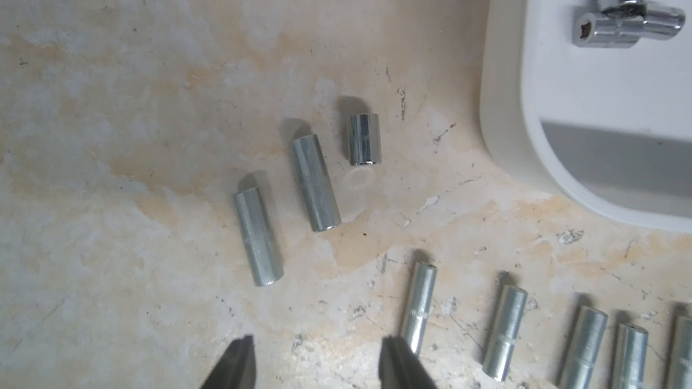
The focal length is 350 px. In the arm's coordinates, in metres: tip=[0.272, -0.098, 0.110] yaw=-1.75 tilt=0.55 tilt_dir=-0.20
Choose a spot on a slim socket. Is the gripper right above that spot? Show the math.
Slim socket: pixel (512, 296)
Where the gripper would land: (325, 270)
Offset right in the image ≈ 0.101 m
Offset up in the image ≈ -0.011 m
Image right, in the arm's axes = (cos(yaw), sin(yaw)) = (cos(-1.75), sin(-1.75)) = (-0.178, -0.984)
Image up, in the arm's axes = (-sin(yaw), cos(yaw)) = (0.984, -0.178)
Move = offset right × image right + offset up × image up = 0.101 × (-0.178, -0.984) + (-0.011) × (0.984, -0.178) = (-0.029, -0.097) m
New position = tip + move = (0.272, -0.098) + (-0.029, -0.097) = (0.243, -0.195) m
Distance to move = √((-0.029)² + (-0.097)²) = 0.101 m
Lined up (within 0.02 m)? 0.101 ≥ 0.02, so no
